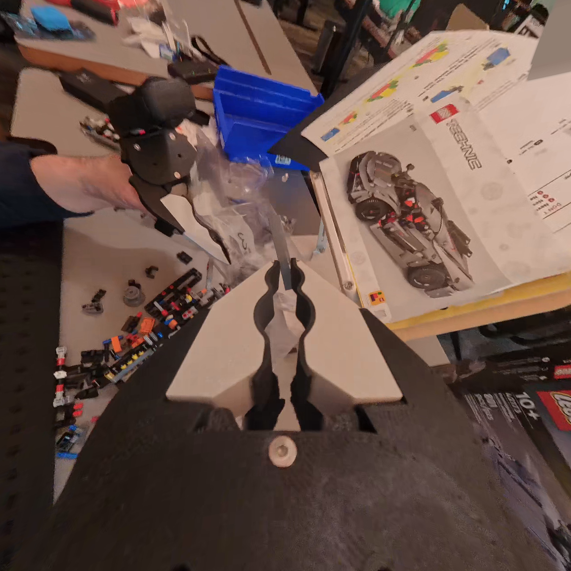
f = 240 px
The spot at <360, 169> sits 338mm from the camera.
In terms of distance to the camera, between the spot at <191, 209> and the spot at <404, 129> the larger belongs to the spot at <404, 129>.
Out of the spot at <376, 59> and the spot at <164, 98>, the one further from the camera is the spot at <376, 59>.
The spot at <360, 169> and the spot at <191, 209> are 235mm apart.
Of the spot at <94, 172> and the spot at <302, 166>, the more distant from the viewpoint is the spot at <302, 166>.
